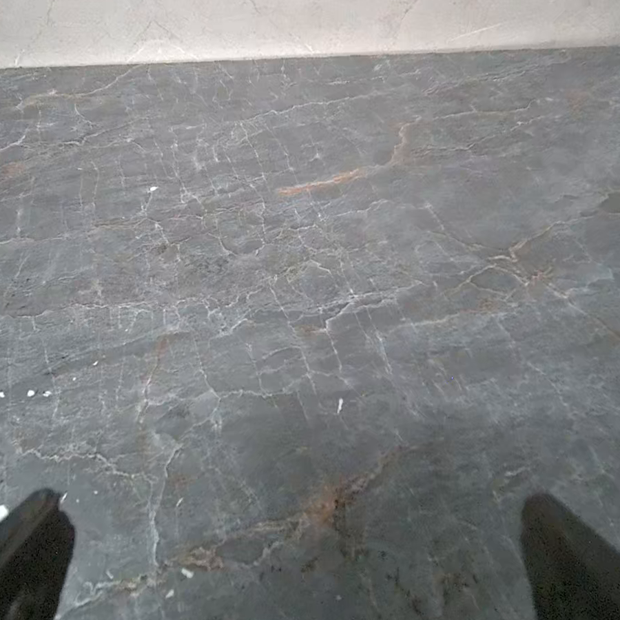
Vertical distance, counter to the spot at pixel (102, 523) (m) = 0.000
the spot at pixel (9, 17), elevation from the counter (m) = 0.028
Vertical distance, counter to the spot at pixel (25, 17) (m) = 0.027
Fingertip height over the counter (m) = 0.082
